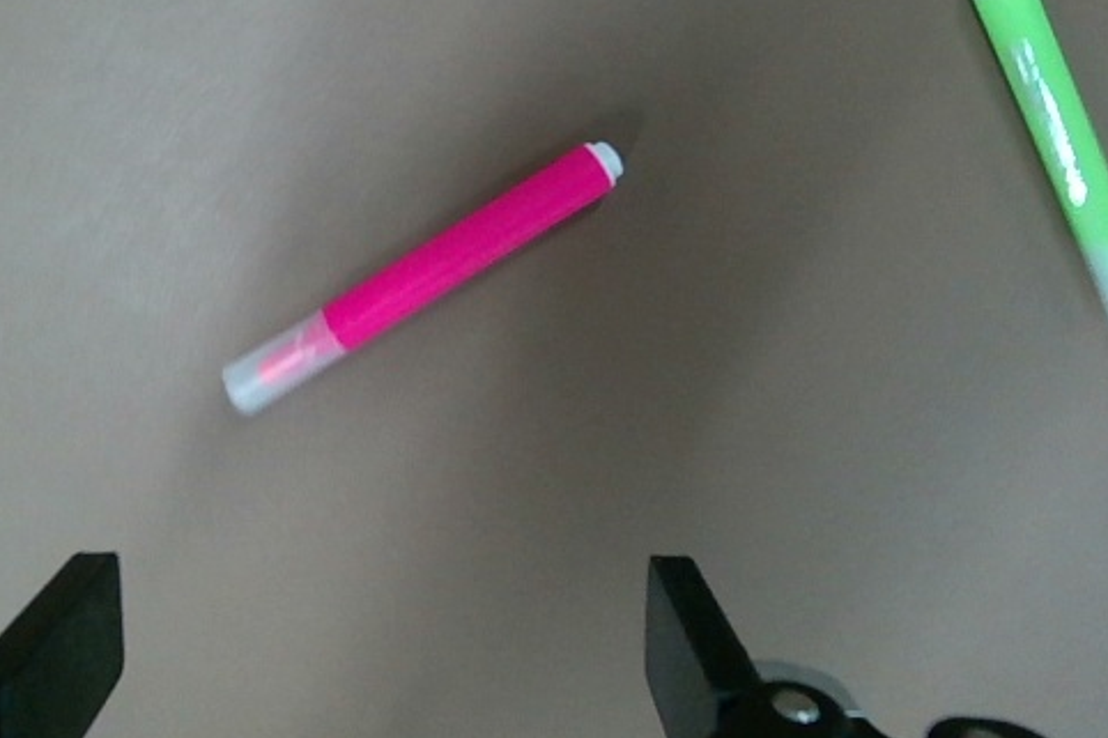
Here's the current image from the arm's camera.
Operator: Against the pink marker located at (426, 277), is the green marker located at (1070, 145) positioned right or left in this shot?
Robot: Right
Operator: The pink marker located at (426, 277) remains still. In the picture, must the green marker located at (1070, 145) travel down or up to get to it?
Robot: Down
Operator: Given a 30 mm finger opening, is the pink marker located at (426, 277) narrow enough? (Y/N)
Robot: Y
